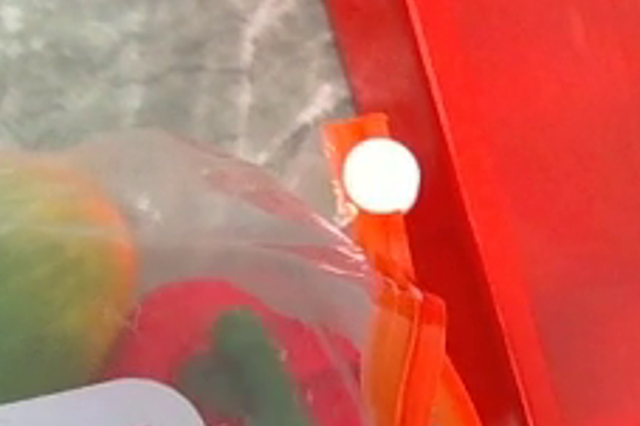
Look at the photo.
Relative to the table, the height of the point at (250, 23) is 0.0 cm.
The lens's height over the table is 35.0 cm.
